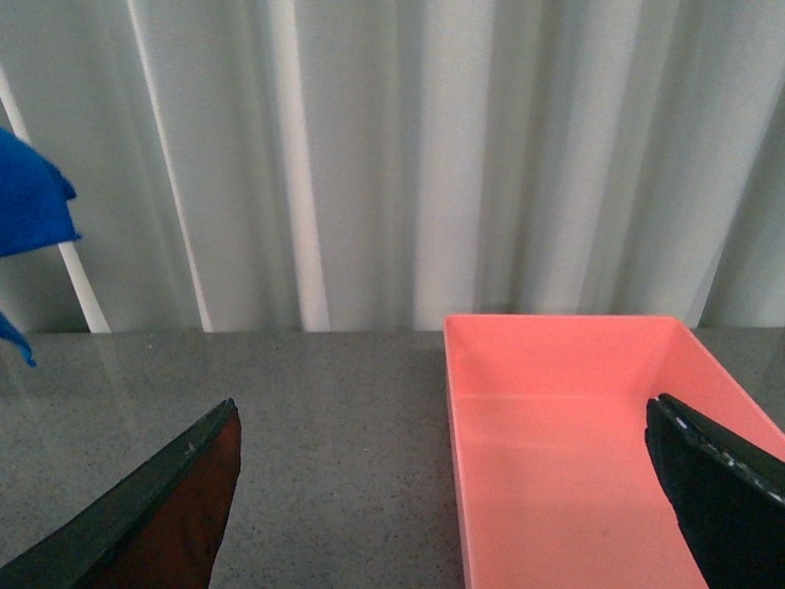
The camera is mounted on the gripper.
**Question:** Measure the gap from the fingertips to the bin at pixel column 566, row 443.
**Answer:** Close to 44.6 cm.

